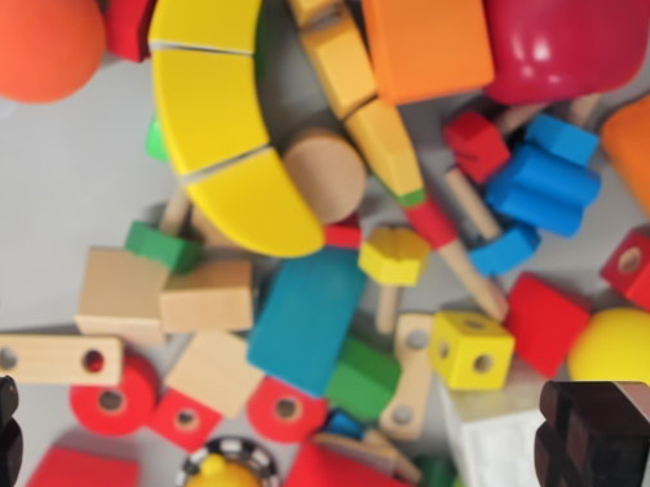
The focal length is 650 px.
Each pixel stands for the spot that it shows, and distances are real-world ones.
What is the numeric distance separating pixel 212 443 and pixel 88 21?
248 millimetres

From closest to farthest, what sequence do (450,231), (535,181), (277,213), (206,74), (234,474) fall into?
(206,74)
(277,213)
(535,181)
(450,231)
(234,474)

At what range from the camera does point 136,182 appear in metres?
0.35

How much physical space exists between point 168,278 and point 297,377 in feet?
0.28

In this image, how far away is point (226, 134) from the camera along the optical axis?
0.885 ft

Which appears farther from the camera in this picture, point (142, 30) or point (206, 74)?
point (142, 30)

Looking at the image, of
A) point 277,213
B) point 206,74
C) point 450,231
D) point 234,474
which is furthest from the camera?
point 234,474

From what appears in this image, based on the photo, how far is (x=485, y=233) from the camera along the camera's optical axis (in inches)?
13.79

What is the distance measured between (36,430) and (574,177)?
1.085 feet

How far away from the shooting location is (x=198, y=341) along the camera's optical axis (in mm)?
354

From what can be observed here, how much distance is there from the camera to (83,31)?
0.874 ft

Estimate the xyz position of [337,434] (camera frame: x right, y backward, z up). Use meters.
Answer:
(0.008, -0.395, -0.114)

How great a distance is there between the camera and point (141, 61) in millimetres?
301

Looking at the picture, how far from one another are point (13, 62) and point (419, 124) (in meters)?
0.20

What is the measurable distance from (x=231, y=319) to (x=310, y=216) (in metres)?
0.07

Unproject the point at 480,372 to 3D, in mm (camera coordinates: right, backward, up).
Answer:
(84, -360, -70)

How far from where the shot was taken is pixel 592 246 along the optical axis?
0.37 metres

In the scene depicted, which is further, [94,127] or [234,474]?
[234,474]

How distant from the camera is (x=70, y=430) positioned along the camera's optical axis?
0.39 meters

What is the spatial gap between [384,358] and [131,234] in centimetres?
15.2

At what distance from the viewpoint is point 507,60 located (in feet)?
0.91

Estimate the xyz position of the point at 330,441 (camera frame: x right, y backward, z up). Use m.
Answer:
(0.003, -0.387, -0.115)

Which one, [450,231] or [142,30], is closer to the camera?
[142,30]
